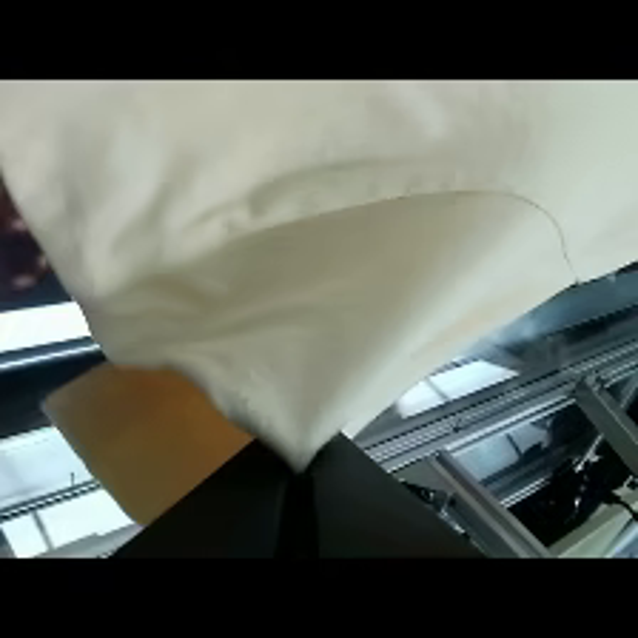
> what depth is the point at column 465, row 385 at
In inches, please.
Close to 16.9 inches.
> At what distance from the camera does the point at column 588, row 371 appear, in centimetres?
54.3 centimetres from the camera.
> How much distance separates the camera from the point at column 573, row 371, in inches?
Depth: 20.7 inches.
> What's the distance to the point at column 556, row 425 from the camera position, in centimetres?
56.5 centimetres or so.
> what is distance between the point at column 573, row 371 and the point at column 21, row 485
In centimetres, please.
Just about 41.8 centimetres.
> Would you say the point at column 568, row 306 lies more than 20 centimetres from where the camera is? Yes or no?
Yes.
